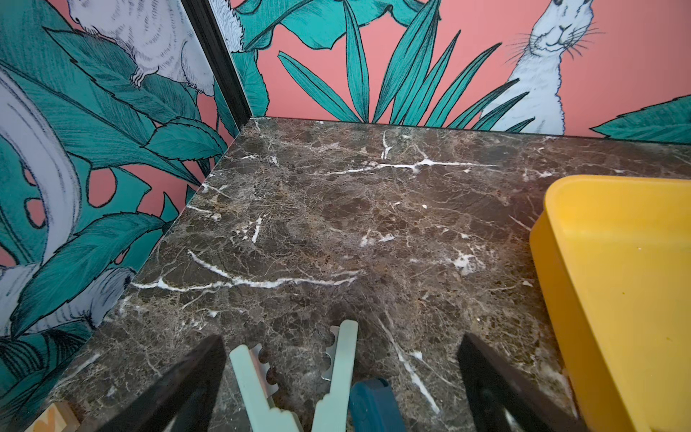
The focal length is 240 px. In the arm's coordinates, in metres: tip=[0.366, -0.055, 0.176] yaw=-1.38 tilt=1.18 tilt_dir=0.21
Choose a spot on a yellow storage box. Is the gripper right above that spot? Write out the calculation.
Yellow storage box: at (610, 236)
Where the gripper would land: (349, 391)
Offset right in the image ≈ 0.301 m
Offset up in the image ≈ 0.132 m
Image right, in the arm's axes = (cos(yaw), sin(yaw)) = (cos(-1.38), sin(-1.38)) = (0.190, -0.982)
Image up, in the arm's axes = (-sin(yaw), cos(yaw)) = (0.982, 0.190)
Move = offset right × image right + offset up × image up = 0.301 × (0.190, -0.982) + 0.132 × (0.982, 0.190) = (0.187, -0.271) m
Goal = tip + move = (0.366, -0.055) + (0.187, -0.271) = (0.553, -0.326) m
Length of the move = √(0.187² + (-0.271)²) = 0.329 m
Lined up (within 0.02 m)? 0.329 ≥ 0.02, so no
